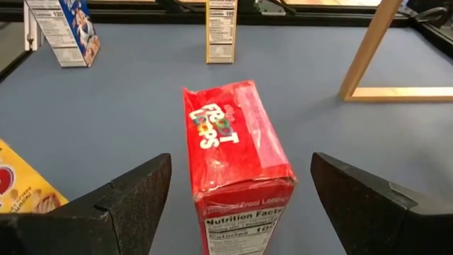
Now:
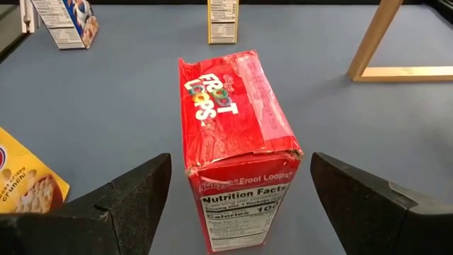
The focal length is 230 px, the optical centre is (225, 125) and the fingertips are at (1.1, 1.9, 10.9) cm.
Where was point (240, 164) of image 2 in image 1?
[241, 190]
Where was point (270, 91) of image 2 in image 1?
[267, 121]
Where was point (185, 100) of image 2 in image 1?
[190, 129]
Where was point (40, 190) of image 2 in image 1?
[44, 209]
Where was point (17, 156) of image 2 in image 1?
[24, 177]
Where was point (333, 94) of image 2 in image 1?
[325, 113]
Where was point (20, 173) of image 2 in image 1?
[26, 193]
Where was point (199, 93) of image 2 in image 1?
[203, 123]
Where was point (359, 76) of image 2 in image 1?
[350, 96]
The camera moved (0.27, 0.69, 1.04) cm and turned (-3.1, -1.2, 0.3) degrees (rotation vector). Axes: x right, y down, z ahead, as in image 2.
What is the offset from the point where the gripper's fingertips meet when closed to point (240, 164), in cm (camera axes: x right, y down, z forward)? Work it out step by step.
Same point in image 1: (241, 190)
Lens distortion: small
Without the rotation = (241, 190) rotated by (3.1, 1.2, -0.3) degrees = (246, 177)
Parallax in y = 177 − 164 = 13 px
Pixels from centre = 177 − 125 = 52 px
Depth = (focal length × move down − pixels from centre × move ahead) ÷ parallax = (230 × 0.69 − 52 × 1.04) ÷ 13 = (158.7 − 54.08) ÷ 13 = 104.62 ÷ 13 = 8.0 cm
Right of the camera = (x − centre x) × depth ÷ focal length = (240 − 225) × 8.0 ÷ 230 = 0.5 cm
Down from the camera = (y − centre y) × depth ÷ focal length = (164 − 125) × 8.0 ÷ 230 = 1.4 cm
From the fingertips = (right, down, depth) − fingertips = (0.5, 1.4, 8.0) − (1.1, 1.9, 10.9) = (-0.6, -0.5, -2.9) cm
Between the fingers? maybe
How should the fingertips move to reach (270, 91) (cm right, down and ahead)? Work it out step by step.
Same point in image 1: (267, 121)
Lens distortion: small
Without the rotation = (267, 121) rotated by (3.1, 1.2, -0.3) degrees = (272, 108)
Parallax in y = 108 − 91 = 17 px
Pixels from centre = 108 − 125 = -17 px
Depth = (focal length × move down − pixels from centre × move ahead) ÷ parallax = (230 × 0.69 − (-17) × 1.04) ÷ 17 = (158.7 − (-17.68)) ÷ 17 = 176.38 ÷ 17 = 10.4 cm
Right of the camera = (x − centre x) × depth ÷ focal length = (270 − 225) × 10.4 ÷ 230 = 2.0 cm
Down from the camera = (y − centre y) × depth ÷ focal length = (91 − 125) × 10.4 ÷ 230 = -1.5 cm
From the fingertips = (right, down, depth) − fingertips = (2.0, -1.5, 10.4) − (1.1, 1.9, 10.9) = (0.9, -3.4, -0.5) cm
Between the fingers? no
